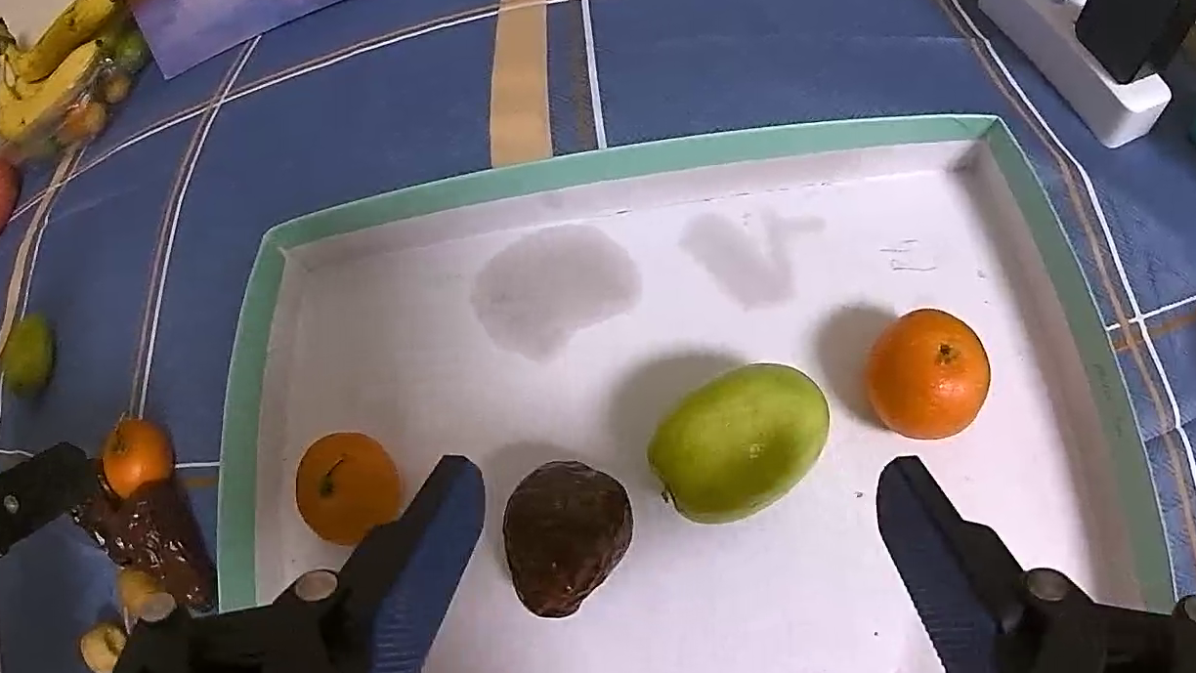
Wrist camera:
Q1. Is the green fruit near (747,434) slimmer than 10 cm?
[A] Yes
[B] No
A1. A

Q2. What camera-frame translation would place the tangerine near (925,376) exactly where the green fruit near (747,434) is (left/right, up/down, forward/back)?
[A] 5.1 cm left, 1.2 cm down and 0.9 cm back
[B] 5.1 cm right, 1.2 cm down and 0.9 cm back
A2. A

